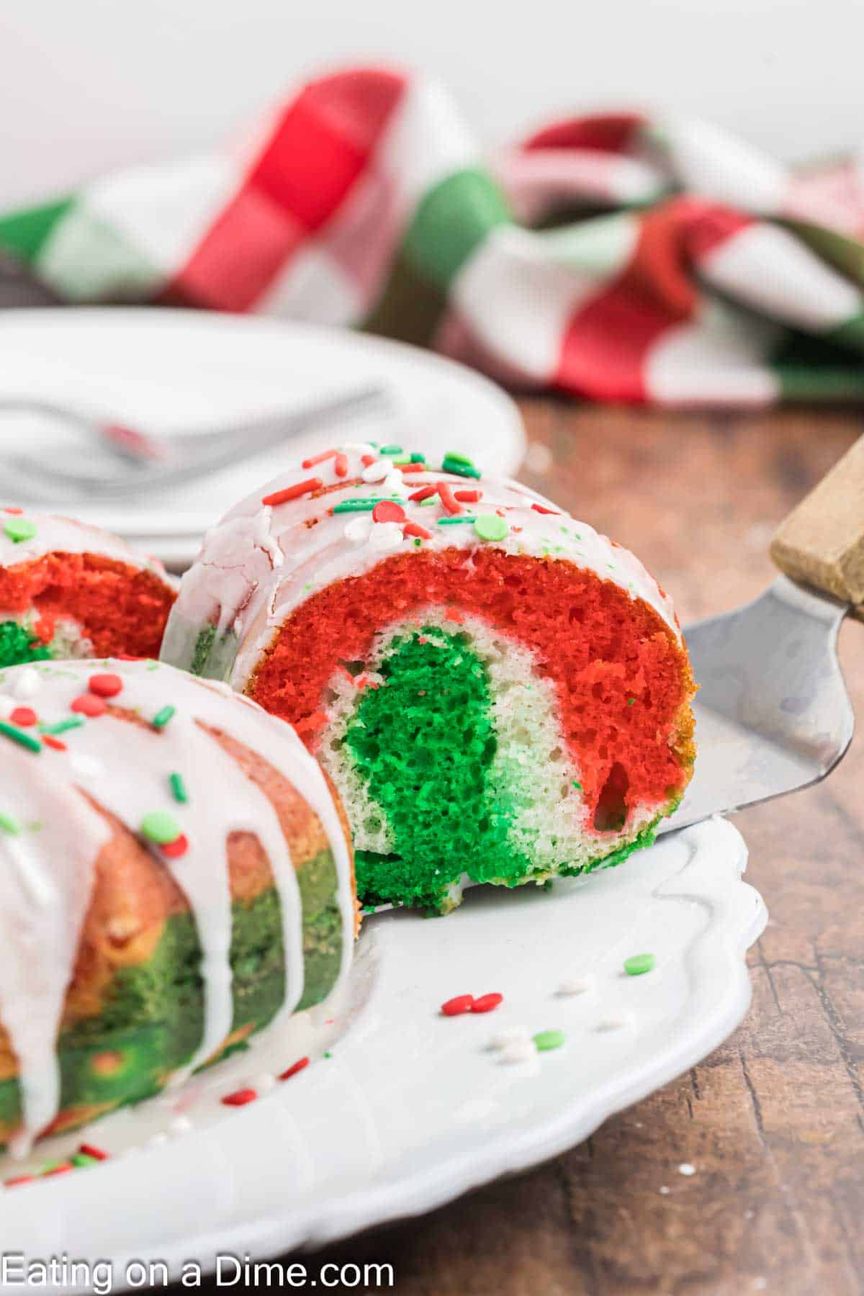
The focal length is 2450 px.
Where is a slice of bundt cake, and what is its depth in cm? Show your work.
Position in the image: (447, 667)
Endpoints: (225, 520), (669, 811)
Size in pixels = sqrt((669 - 225)^2 + (811 - 520)^2) = 531 px
True size: about 9.3 cm
Depth = focal length * true size / size in pixels = 2450 * 9.3 / 531 = 42.9 cm
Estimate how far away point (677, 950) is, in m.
0.395
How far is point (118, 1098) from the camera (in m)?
0.364
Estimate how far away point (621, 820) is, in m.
0.433
